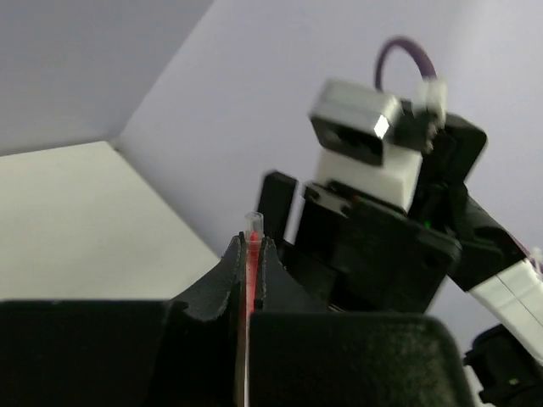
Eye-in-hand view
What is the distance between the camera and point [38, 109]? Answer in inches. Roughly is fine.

21 in

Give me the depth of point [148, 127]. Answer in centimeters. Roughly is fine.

79 cm

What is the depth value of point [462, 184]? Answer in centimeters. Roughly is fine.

25 cm

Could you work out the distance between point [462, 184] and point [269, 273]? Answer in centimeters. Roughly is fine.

22 cm

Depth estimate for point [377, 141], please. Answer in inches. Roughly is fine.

7 in

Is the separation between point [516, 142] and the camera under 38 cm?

Nope

